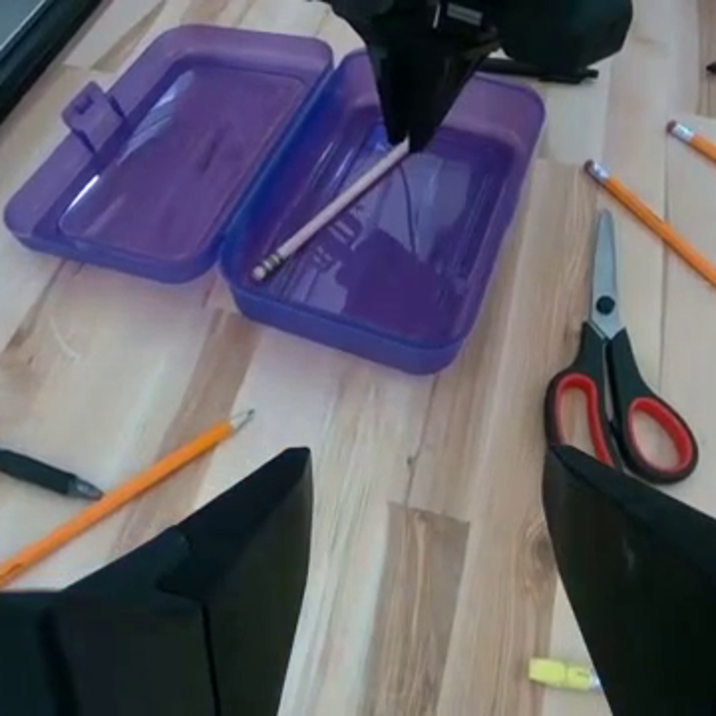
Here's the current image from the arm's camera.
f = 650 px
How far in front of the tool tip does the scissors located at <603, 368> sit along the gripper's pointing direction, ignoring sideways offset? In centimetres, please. 23.1 cm.
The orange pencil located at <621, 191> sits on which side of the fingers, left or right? Right.
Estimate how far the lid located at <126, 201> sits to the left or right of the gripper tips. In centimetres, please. 16.8 cm left.
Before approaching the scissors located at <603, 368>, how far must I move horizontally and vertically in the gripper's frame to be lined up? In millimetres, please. 112 mm right / 66 mm down.
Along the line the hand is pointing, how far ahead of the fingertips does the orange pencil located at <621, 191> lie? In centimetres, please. 33.6 cm.
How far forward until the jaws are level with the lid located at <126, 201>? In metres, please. 0.315 m.
